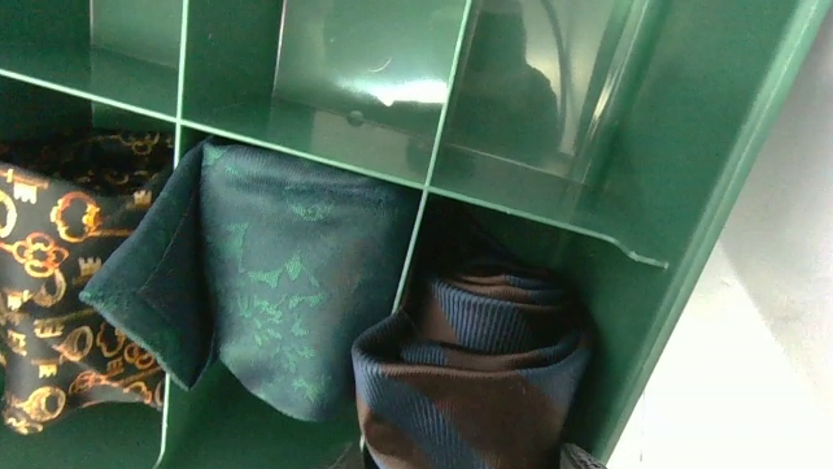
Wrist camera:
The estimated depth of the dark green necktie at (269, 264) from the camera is 0.142 m.
